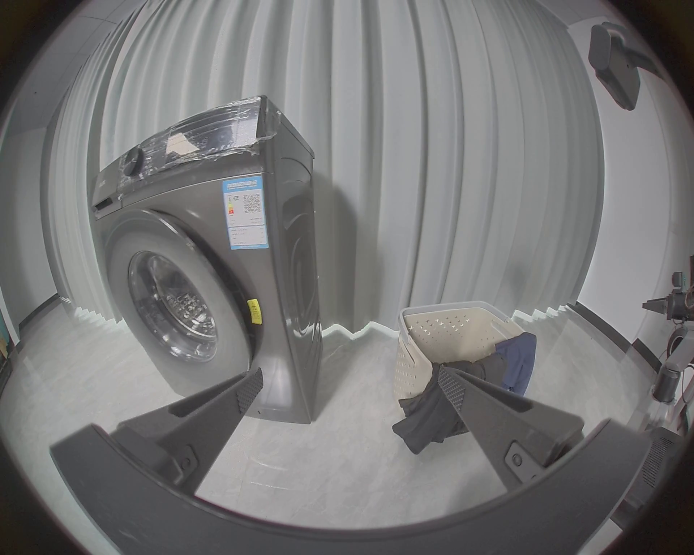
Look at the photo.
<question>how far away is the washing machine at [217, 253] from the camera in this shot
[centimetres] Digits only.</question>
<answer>27.8</answer>
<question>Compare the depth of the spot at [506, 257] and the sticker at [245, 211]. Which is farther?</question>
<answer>spot at [506, 257]</answer>
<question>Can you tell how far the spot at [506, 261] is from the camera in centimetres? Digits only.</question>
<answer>90.6</answer>
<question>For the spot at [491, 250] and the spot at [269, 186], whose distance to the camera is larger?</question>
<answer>spot at [491, 250]</answer>
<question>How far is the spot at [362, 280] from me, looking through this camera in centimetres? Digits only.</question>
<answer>88.6</answer>
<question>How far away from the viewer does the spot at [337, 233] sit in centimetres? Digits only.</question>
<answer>82.5</answer>
